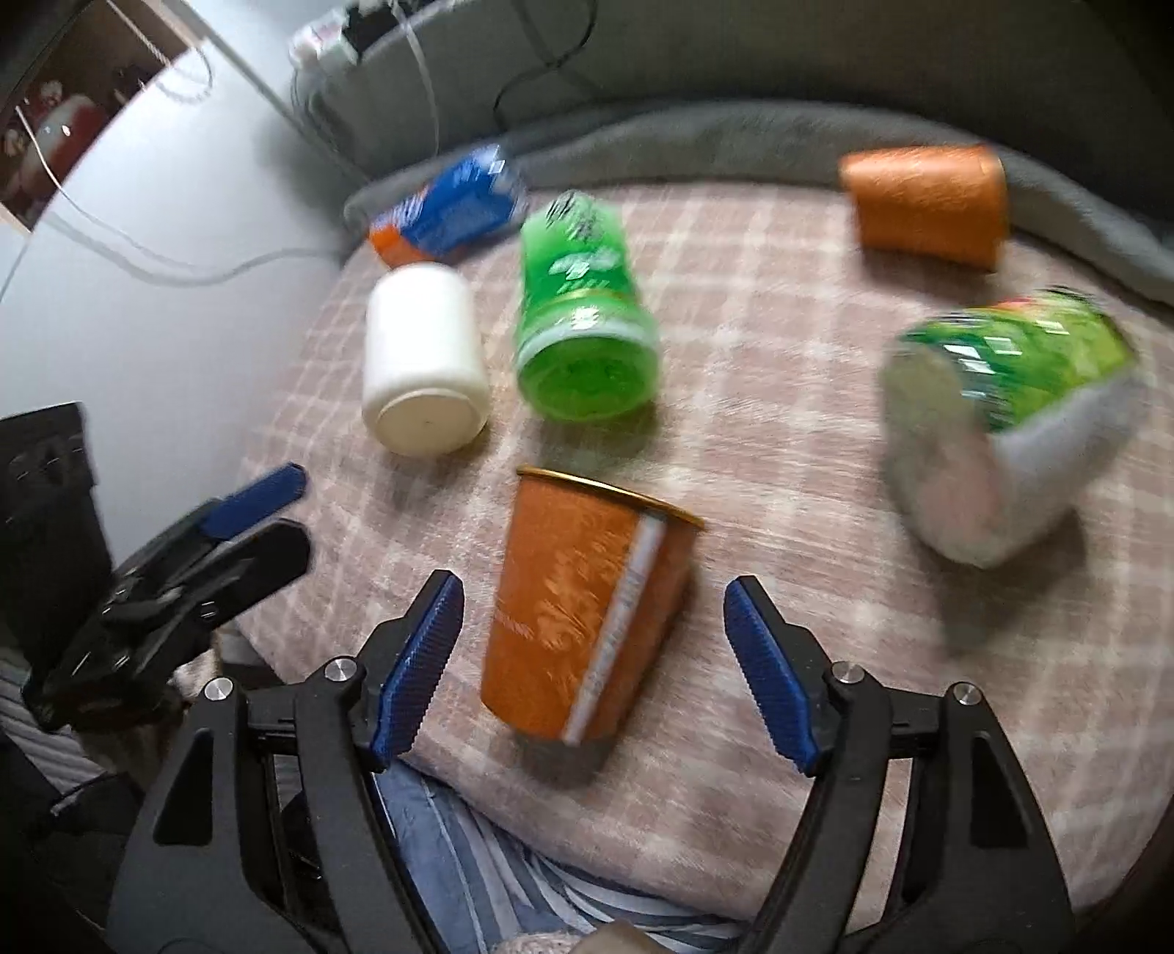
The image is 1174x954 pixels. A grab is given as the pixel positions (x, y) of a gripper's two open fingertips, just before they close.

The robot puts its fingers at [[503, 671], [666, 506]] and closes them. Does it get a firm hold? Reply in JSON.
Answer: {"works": false, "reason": "slips"}

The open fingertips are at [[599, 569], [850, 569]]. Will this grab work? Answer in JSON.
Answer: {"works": false, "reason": "finger_hits_object"}

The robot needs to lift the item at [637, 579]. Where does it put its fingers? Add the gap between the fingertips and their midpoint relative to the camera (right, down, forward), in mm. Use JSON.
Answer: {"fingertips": [[493, 552], [694, 640]], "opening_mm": 83, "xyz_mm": [-2, 44, 151]}

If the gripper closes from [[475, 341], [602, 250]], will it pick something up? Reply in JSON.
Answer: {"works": false, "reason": "finger_hits_object"}

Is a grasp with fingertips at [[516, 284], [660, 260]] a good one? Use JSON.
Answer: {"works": true}

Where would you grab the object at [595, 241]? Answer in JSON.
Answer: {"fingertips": [[515, 305], [666, 288]]}

